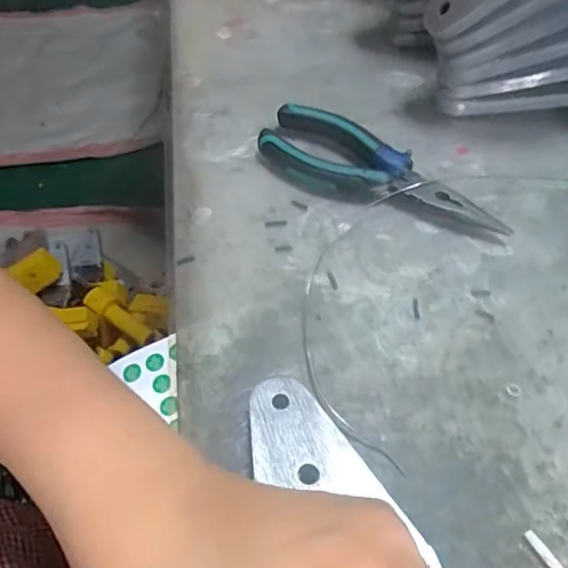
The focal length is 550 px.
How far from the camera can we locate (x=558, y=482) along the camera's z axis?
255mm

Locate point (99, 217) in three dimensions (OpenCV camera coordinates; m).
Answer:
(-0.433, -0.157, 1.286)

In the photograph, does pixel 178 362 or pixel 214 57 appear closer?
pixel 178 362

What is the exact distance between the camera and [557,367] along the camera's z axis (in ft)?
0.94

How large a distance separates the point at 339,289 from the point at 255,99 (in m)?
0.17

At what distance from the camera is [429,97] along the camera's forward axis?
0.39 meters

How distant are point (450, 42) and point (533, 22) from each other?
0.05 m

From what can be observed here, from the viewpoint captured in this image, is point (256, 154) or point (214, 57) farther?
point (214, 57)

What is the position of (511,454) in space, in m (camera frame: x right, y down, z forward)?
(0.108, 0.081, 0.262)

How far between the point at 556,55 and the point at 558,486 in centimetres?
25.3

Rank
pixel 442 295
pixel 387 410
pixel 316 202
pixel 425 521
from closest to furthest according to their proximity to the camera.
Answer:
pixel 425 521, pixel 387 410, pixel 442 295, pixel 316 202

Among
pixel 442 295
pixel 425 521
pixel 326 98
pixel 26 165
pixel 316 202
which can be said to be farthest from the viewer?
pixel 26 165

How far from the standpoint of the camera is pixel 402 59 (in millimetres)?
413

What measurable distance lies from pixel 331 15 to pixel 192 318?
293 mm

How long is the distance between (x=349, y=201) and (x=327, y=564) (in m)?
0.24

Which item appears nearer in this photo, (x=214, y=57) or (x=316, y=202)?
(x=316, y=202)

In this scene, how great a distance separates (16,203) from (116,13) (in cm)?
65.5

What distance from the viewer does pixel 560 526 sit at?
0.800ft

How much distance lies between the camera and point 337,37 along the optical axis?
1.427 feet

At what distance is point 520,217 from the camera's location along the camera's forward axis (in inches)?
13.39

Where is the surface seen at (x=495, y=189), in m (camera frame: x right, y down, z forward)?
(0.133, -0.060, 0.349)

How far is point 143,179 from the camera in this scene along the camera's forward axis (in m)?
1.45

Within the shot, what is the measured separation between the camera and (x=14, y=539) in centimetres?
33.7
